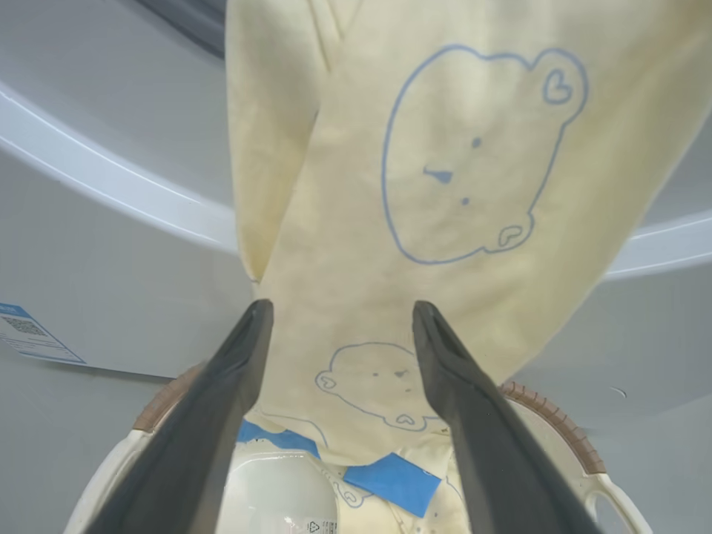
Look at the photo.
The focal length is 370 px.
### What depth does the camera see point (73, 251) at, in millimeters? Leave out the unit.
158

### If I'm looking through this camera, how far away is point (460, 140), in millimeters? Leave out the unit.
99

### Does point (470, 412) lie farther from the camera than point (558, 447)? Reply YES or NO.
NO.

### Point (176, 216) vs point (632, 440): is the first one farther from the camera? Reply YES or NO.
NO.

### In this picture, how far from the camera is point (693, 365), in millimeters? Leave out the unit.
261

